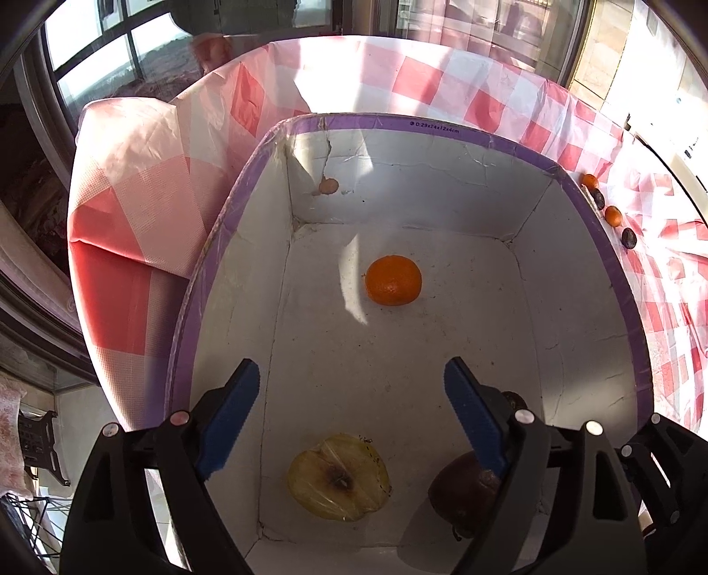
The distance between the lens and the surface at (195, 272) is 11 cm.
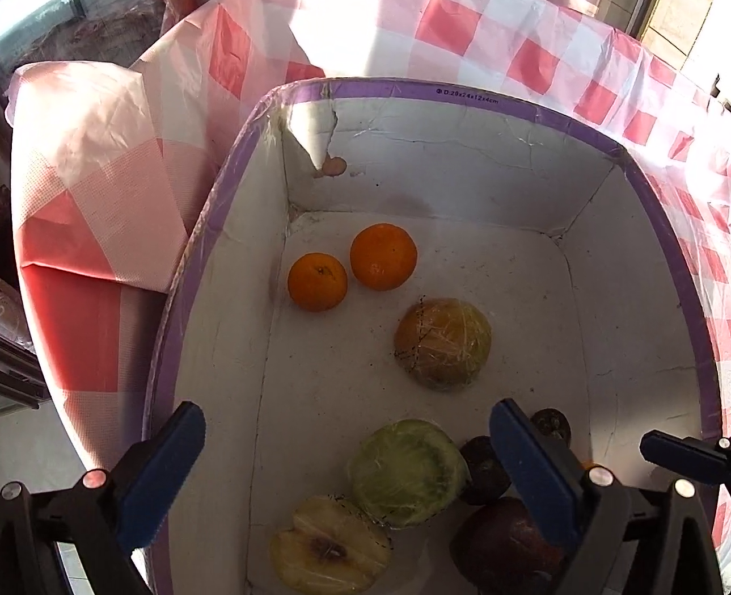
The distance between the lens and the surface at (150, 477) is 7 cm.
